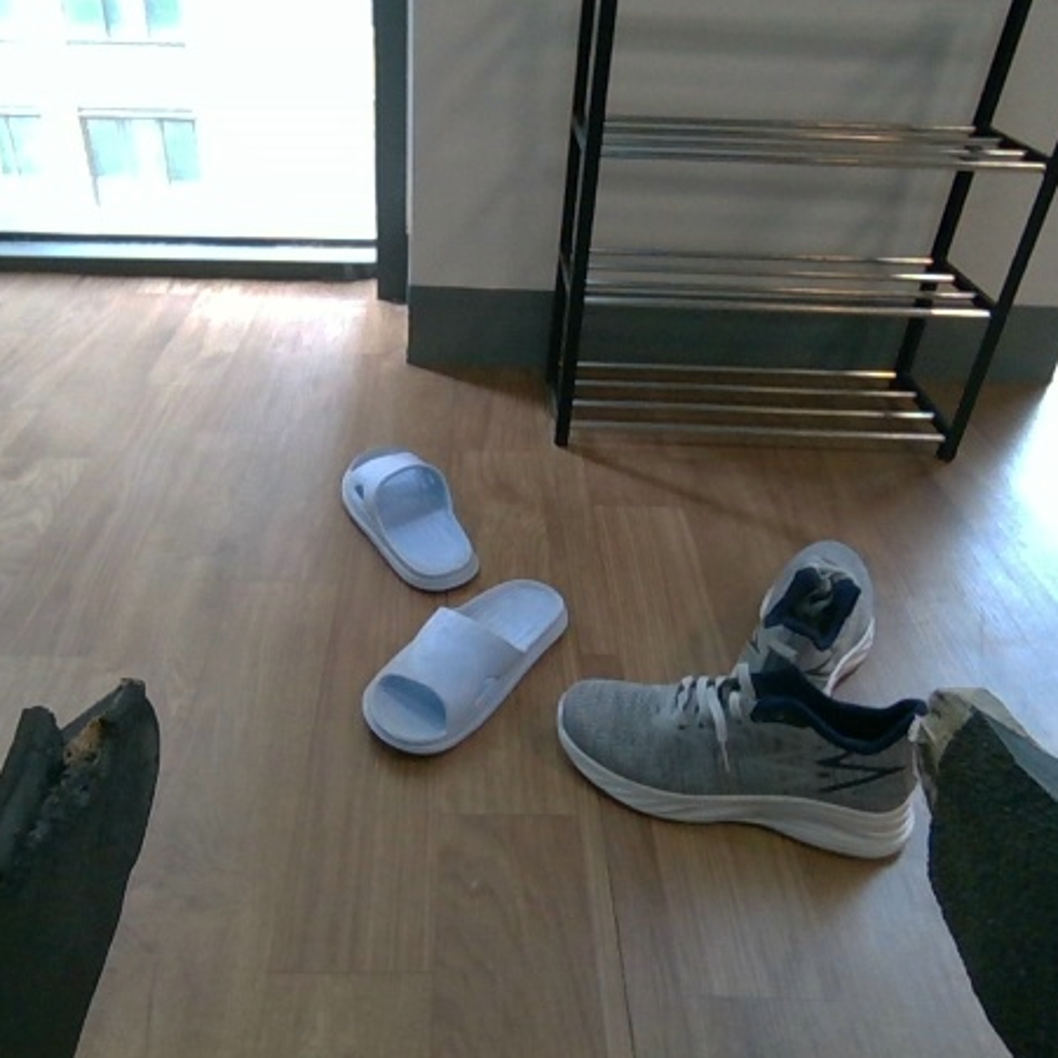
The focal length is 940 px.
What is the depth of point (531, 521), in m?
1.076
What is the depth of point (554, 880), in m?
0.696
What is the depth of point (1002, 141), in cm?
108.1
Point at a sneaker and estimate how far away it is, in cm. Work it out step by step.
Location: (756, 749)
Opposite edges: (724, 820), (754, 673)
Size in pixels = sqrt((754 - 724)^2 + (820 - 673)^2) = 150 px
Physical size ≈ 11.0 cm
Distance = focal length * physical size / size in pixels = 940 * 11.0 / 150 = 68.9 cm
